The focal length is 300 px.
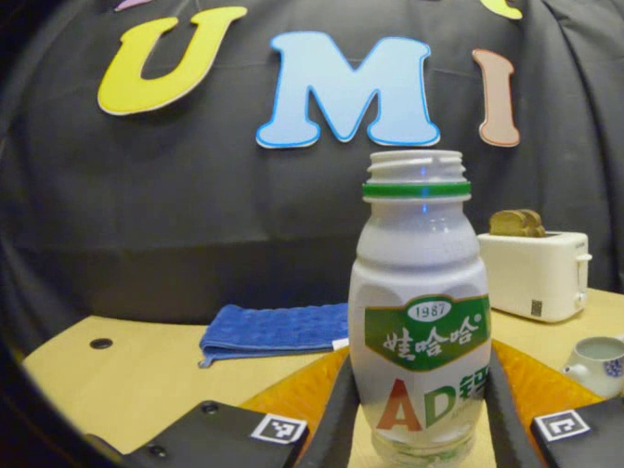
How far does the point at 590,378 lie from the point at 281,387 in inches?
10.55

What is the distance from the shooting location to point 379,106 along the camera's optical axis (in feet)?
1.896

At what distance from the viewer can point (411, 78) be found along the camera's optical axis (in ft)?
1.895

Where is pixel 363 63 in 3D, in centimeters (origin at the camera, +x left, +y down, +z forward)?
(-8.6, -43.9, 57.2)

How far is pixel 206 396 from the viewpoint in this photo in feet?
1.054

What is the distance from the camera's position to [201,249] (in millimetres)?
575

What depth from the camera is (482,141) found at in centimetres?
60.9

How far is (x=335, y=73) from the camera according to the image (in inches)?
22.39

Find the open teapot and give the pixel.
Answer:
(599, 362)

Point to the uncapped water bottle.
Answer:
(422, 312)

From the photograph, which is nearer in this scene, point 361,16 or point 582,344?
point 582,344

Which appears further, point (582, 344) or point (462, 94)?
point (462, 94)

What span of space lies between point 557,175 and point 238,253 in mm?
831

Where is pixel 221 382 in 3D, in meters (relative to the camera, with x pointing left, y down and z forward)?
(0.147, 0.230, 0.360)

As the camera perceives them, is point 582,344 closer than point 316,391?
No

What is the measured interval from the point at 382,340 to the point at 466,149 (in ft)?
2.208

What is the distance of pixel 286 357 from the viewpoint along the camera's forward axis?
43.0cm

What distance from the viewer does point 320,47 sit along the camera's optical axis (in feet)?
1.852

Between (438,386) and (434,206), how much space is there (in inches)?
2.82

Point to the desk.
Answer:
(136, 369)
